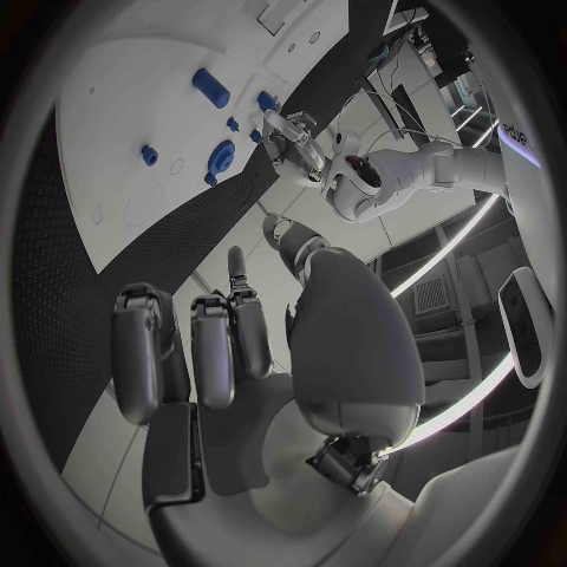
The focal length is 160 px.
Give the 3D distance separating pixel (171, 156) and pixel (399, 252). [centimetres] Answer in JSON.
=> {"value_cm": 325}
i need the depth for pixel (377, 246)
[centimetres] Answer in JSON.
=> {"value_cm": 138}
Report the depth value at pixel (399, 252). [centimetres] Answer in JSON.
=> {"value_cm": 238}
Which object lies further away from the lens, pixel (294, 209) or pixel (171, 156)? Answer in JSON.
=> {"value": "pixel (294, 209)"}
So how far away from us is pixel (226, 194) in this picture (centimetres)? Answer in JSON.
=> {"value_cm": 46}
